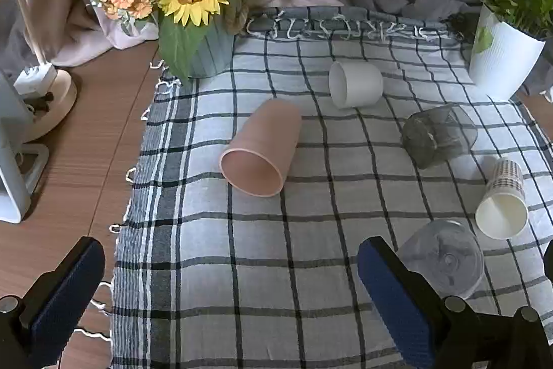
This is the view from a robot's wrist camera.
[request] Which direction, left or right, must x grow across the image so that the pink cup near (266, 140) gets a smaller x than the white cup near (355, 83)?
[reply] right
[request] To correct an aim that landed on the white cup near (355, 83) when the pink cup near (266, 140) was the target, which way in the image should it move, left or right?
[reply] left
